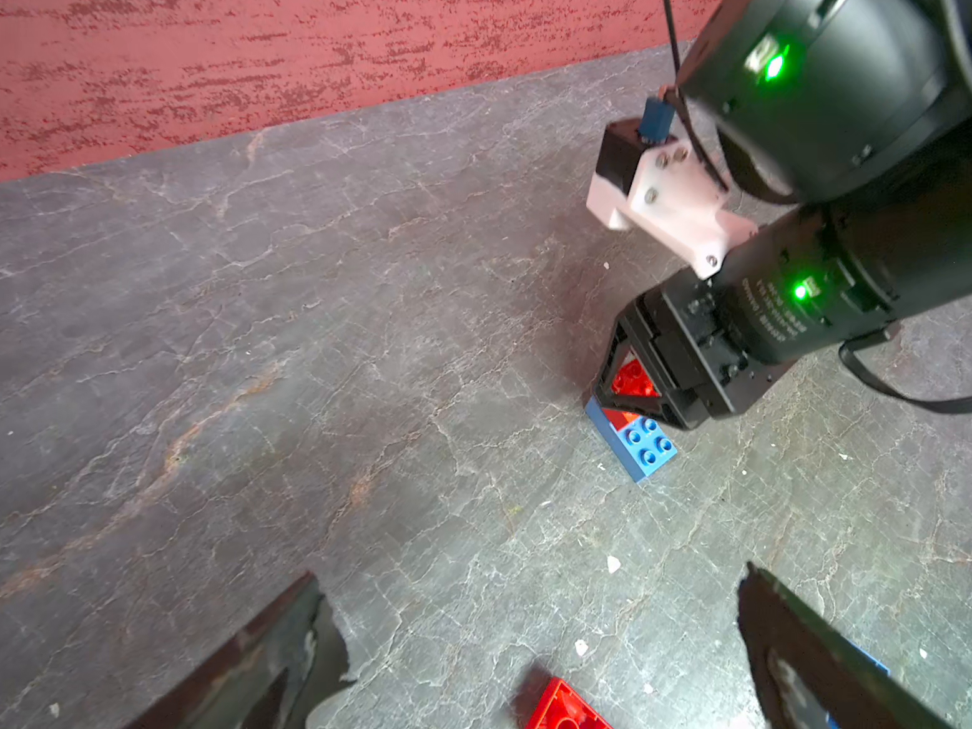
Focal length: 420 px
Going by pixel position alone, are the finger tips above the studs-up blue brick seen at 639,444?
No.
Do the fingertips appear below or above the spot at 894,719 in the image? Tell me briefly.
The fingertips appear above the spot at 894,719 in the image.
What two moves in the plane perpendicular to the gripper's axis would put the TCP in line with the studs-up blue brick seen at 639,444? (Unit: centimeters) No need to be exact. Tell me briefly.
Move 7 cm right and 10 cm down.
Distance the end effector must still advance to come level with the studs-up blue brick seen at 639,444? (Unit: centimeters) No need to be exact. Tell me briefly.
Estimated 17 cm.
